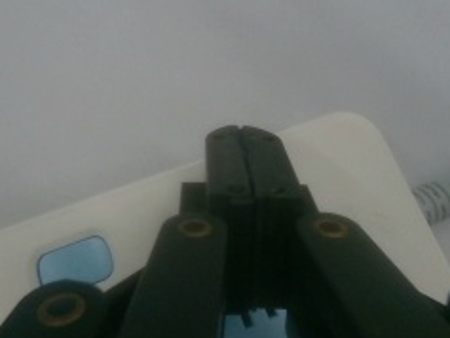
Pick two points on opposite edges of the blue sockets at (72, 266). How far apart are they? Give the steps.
Real size ≈ 1.8 cm
Endpoints: (38, 278), (110, 254)
Size in the image = √((110 - 38)² + (278 - 254)²) = 76 px
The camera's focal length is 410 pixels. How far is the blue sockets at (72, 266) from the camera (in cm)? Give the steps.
Distance from the camera = focal length · real size / size in the image = 410 · 1.8 / 76 = 9.7 cm
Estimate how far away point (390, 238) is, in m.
0.112
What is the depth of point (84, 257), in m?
0.104
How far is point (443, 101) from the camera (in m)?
0.160
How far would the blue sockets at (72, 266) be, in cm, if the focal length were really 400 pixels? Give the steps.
Distance from the camera = focal length · real size / size in the image = 400 · 1.8 / 76 = 9.5 cm
